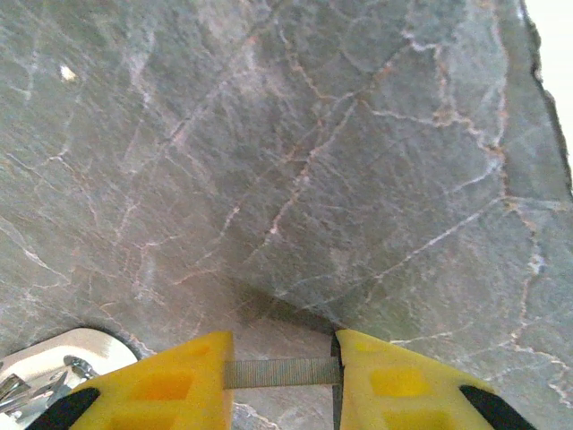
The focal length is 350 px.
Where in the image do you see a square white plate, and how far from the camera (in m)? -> Not visible.
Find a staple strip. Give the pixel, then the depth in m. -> column 281, row 373, 0.084 m
